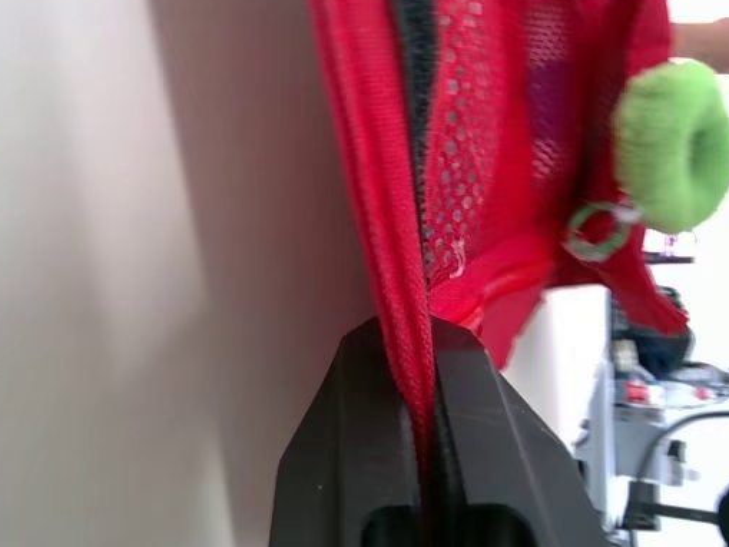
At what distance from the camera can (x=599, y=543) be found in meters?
0.060

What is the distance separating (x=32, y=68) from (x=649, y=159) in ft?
0.533

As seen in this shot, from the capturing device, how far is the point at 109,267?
74 mm

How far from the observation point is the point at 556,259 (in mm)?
202

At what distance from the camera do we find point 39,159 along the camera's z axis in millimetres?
68

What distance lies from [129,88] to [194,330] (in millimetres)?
36

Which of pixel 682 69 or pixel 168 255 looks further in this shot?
pixel 682 69

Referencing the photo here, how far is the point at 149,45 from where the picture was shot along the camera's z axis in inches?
3.19

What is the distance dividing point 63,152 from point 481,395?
6.1 centimetres

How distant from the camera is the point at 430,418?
0.067 metres

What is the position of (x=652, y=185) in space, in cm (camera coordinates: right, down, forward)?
(8.8, -2.7, 17.2)

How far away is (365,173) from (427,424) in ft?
0.105

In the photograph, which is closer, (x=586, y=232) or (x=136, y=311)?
(x=136, y=311)

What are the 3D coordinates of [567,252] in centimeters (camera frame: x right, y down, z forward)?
(7.4, -0.7, 20.3)

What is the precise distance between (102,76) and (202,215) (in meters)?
0.024

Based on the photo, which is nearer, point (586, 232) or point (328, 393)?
point (328, 393)

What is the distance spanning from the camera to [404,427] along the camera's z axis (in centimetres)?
6.2

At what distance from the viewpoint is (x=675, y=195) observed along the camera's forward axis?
0.570ft

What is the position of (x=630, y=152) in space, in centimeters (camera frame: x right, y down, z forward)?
(8.1, -3.7, 17.1)

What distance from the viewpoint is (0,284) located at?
0.064 metres
